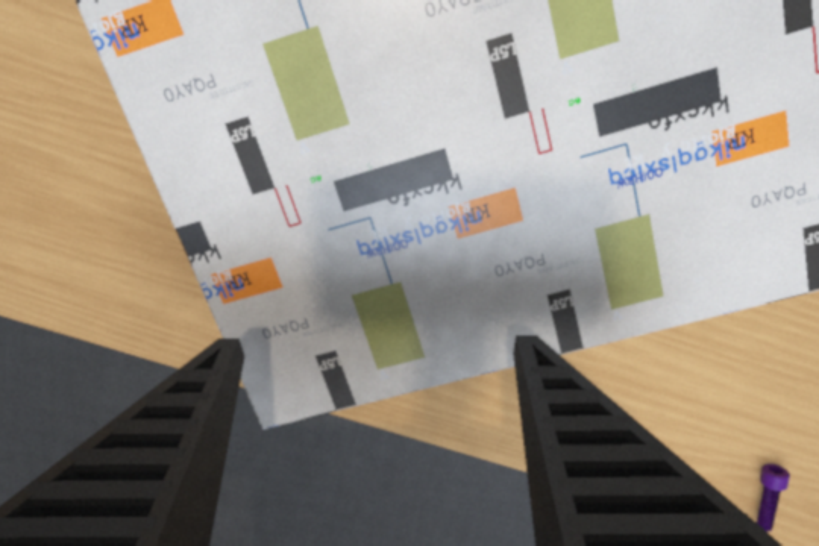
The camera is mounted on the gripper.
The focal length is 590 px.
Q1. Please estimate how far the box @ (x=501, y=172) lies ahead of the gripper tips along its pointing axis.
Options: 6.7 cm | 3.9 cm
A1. 3.9 cm

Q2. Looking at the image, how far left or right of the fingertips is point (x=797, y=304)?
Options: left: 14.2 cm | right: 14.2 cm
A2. right: 14.2 cm

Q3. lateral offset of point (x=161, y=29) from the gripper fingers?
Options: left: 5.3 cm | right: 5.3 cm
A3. left: 5.3 cm

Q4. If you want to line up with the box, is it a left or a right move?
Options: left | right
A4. right

